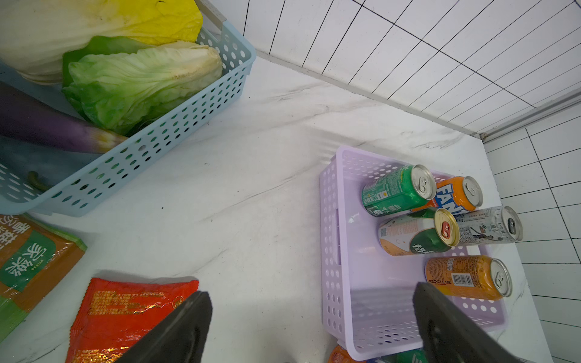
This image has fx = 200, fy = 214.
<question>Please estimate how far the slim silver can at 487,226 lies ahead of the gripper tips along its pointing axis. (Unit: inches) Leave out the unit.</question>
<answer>7.9</answer>
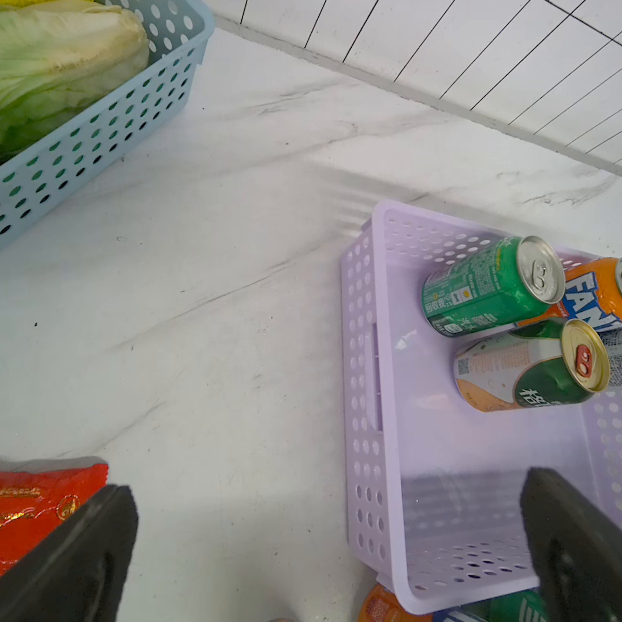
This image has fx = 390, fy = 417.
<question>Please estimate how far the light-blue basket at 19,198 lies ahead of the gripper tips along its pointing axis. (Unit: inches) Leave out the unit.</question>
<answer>6.5</answer>
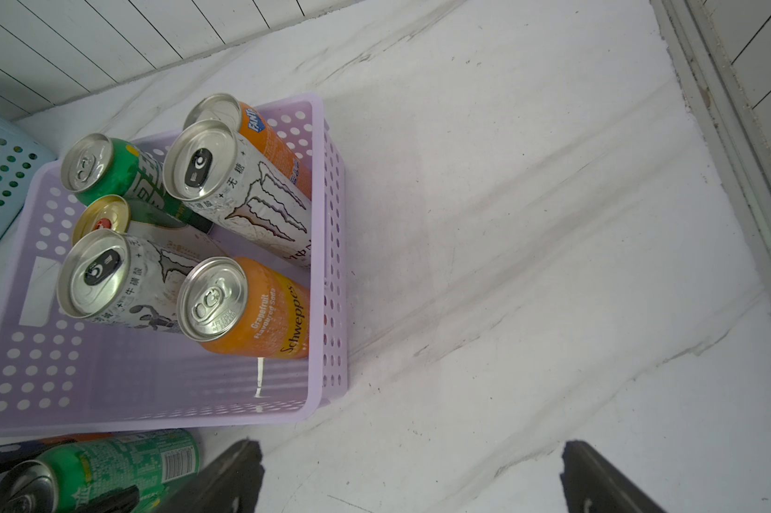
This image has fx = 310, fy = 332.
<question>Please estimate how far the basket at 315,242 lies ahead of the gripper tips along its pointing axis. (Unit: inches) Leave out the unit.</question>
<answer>6.4</answer>
